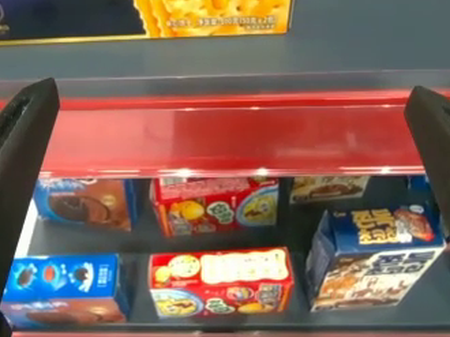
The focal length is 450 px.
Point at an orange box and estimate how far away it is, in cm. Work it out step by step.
Position in the image: (231, 281)
Edge pixels: (150, 287), (292, 279)
Size in pixels = √((292 − 150)² + (287 − 279)²) = 142 px
Real size ≈ 14.6 cm
Distance = focal length × real size / size in pixels = 450 × 14.6 / 142 = 46.3 cm
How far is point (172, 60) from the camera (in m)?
0.212
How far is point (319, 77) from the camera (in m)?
0.202
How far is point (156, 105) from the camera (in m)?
0.202
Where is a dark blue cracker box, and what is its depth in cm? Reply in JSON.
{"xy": [64, 288], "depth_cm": 45.0}
